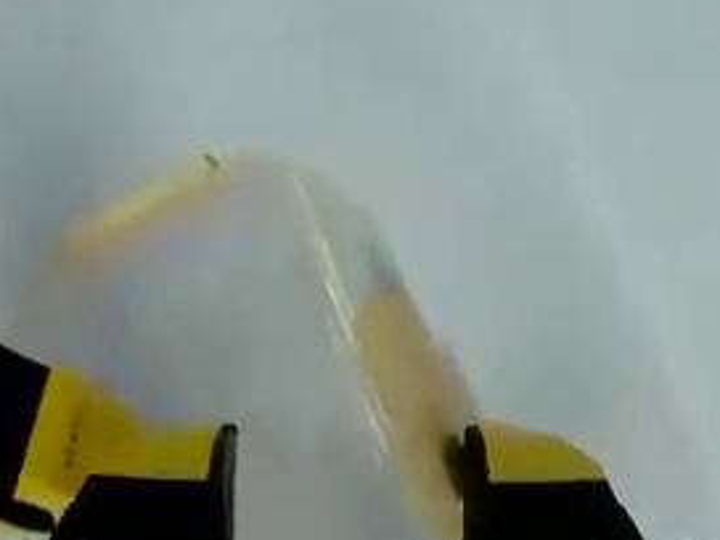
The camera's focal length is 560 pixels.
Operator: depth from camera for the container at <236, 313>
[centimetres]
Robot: 22.1 cm
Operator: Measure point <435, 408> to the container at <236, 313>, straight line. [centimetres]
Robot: 8.6 cm
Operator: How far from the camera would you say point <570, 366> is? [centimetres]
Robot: 18.3 cm
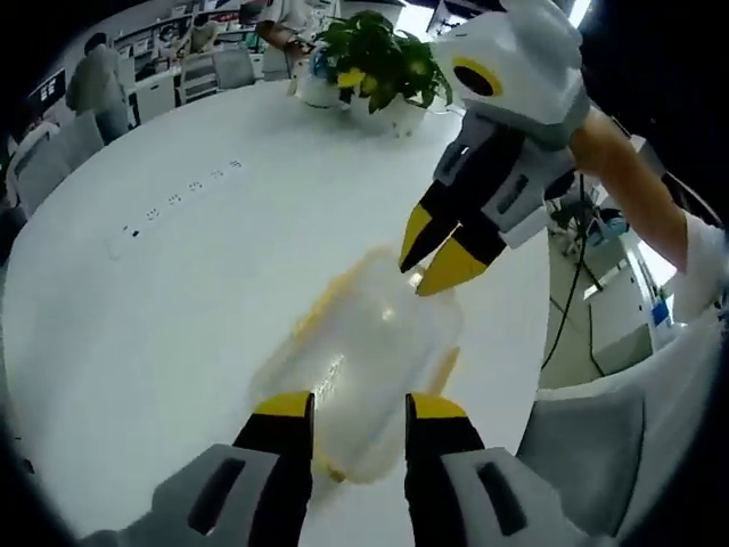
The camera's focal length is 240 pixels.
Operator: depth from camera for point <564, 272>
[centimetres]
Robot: 187.2 cm
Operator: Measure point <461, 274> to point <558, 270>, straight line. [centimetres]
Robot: 262.8 cm
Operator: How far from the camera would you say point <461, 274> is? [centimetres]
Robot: 12.7 cm
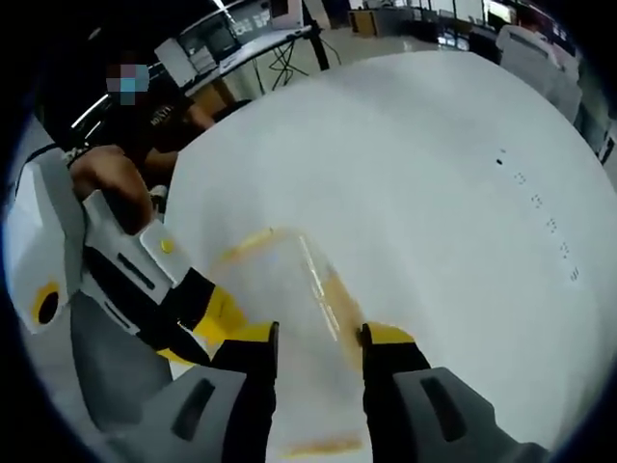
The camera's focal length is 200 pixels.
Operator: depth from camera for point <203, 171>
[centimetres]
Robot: 37.3 cm
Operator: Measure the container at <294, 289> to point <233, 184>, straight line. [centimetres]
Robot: 21.1 cm
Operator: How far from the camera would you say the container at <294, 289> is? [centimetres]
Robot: 21.2 cm
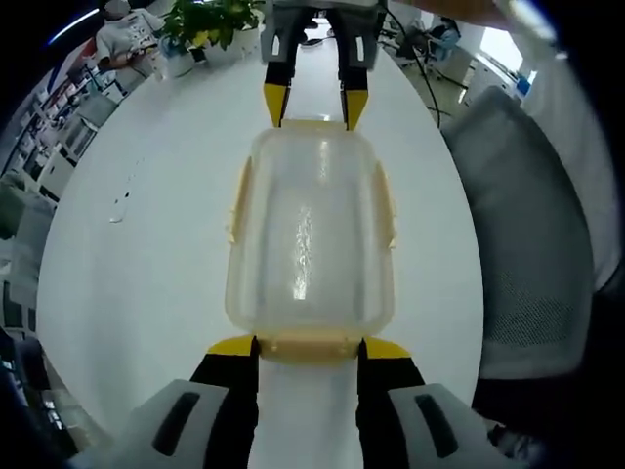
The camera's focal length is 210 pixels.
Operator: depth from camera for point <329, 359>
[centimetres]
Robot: 10.8 cm
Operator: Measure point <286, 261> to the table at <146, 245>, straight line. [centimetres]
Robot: 23.0 cm
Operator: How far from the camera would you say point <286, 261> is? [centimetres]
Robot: 17.0 cm
